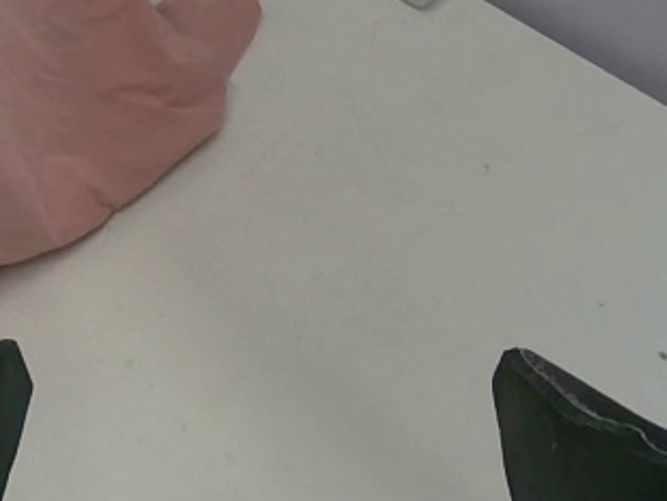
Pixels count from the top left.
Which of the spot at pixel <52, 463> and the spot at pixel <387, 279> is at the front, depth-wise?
The spot at pixel <52, 463>.

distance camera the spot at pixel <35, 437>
56cm.

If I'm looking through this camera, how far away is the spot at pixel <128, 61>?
66cm.

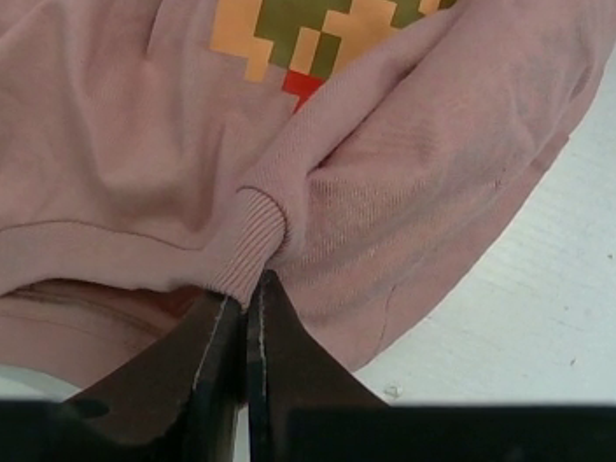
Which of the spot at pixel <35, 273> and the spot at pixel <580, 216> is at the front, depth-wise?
The spot at pixel <35, 273>.

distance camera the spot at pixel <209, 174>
22cm.

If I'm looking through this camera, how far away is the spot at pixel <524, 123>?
20cm.

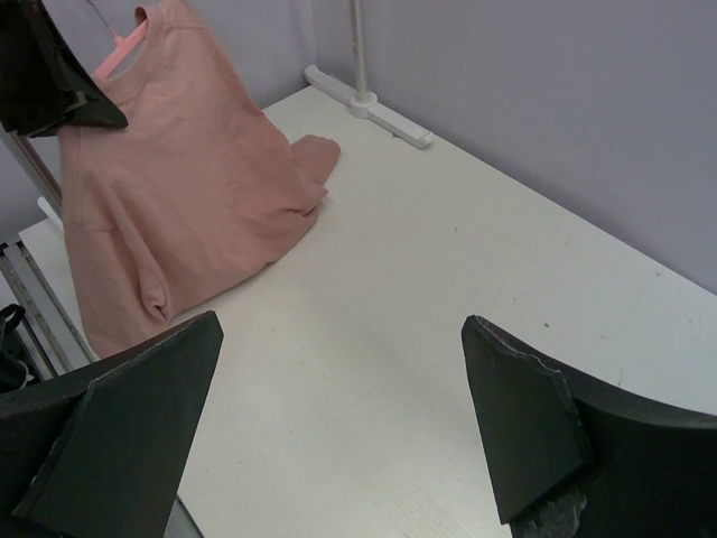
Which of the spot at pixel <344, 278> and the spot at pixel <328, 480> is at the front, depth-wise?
The spot at pixel <328, 480>.

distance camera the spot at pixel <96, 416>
8cm.

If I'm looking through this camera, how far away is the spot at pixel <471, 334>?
14cm.

